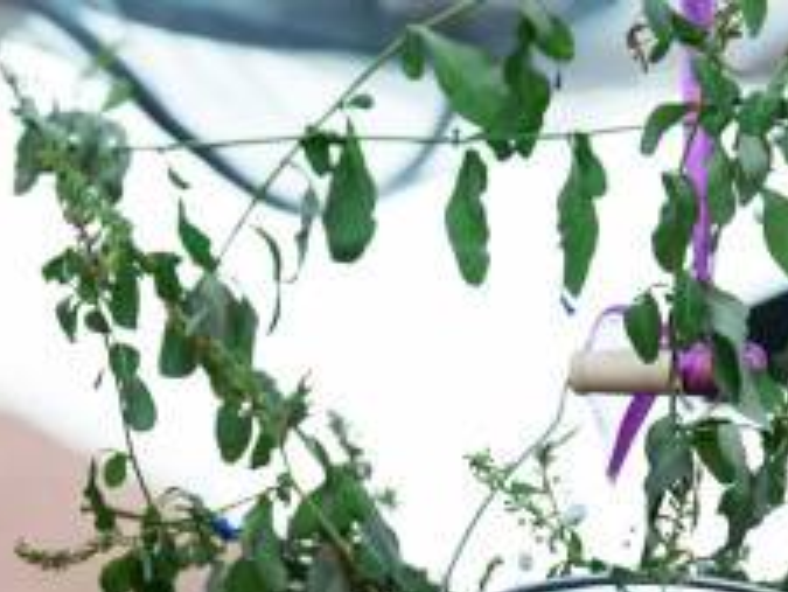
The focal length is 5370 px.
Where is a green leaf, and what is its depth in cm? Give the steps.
Pixel: (579, 211)
Endpoints: (576, 296), (586, 138)
Span in the image = sqrt((586 - 576)^2 + (296 - 138)^2) = 158 px
True span: about 5.1 cm
Depth = focal length * true span / span in the image = 5370 * 5.1 / 158 = 173.3 cm
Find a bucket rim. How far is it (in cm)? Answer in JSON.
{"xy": [646, 579], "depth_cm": 175.0}
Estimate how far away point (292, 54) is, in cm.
235.9
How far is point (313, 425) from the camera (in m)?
1.843
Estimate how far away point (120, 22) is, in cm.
231.9
